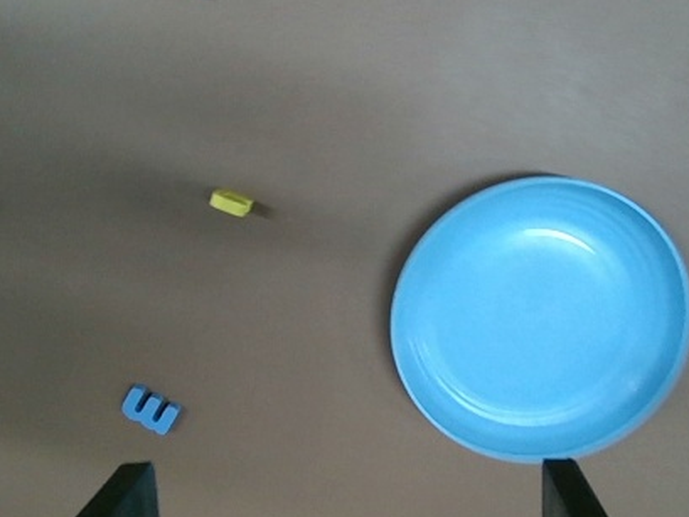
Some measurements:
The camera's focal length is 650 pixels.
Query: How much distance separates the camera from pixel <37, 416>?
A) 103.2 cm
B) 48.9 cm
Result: B) 48.9 cm
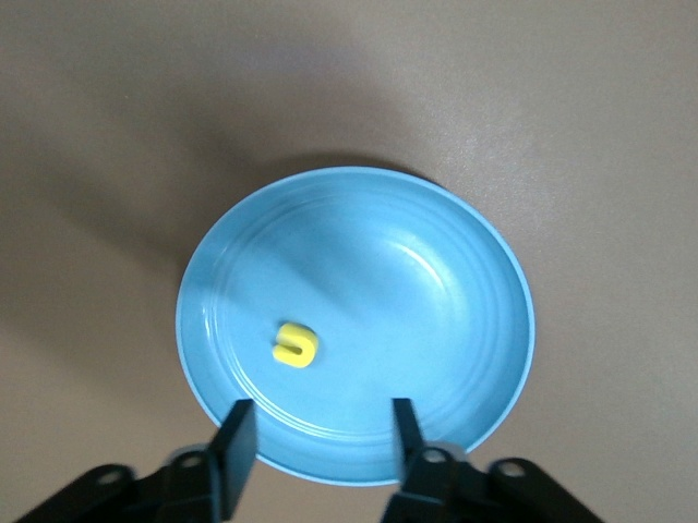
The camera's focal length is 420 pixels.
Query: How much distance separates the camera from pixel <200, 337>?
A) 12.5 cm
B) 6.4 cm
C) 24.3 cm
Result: C) 24.3 cm
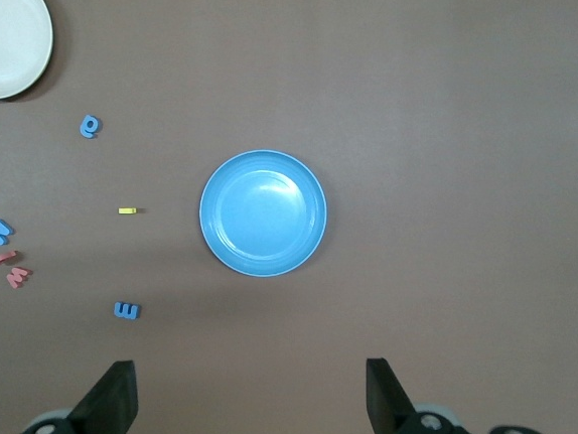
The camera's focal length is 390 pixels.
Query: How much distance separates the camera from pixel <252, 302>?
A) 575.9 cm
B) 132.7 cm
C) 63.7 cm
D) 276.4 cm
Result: C) 63.7 cm
